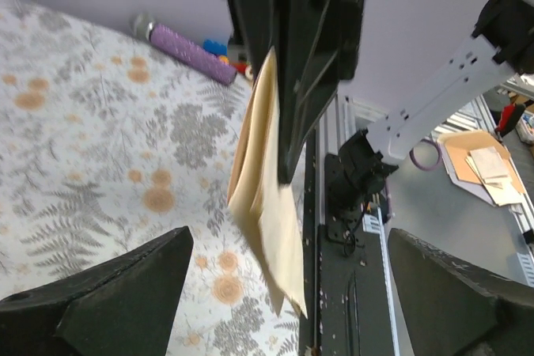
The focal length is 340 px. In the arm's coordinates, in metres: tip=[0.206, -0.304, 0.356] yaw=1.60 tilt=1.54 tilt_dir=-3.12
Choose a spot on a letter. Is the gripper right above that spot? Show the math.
Letter: at (265, 198)
Going straight down, the gripper lands at: (281, 244)
Error right in the image ≈ -0.019 m
Error up in the image ≈ -0.010 m, after correcting for the viewing angle (in raw pixels, the point is above the landing spot)
Image right, in the arm's axes = (cos(yaw), sin(yaw)) = (cos(1.60), sin(1.60)) = (-0.029, 1.000)
Image up, in the arm's axes = (-sin(yaw), cos(yaw)) = (-1.000, -0.029)
Move = error right × image right + error up × image up = -0.019 × (-0.029, 1.000) + (-0.010) × (-1.000, -0.029) = (0.011, -0.019) m
Goal = tip + move = (0.206, -0.304) + (0.011, -0.019) = (0.217, -0.323) m
Distance to move = √(0.011² + (-0.019)²) = 0.022 m
Lined up (within 0.02 m)? 0.022 ≥ 0.02, so no
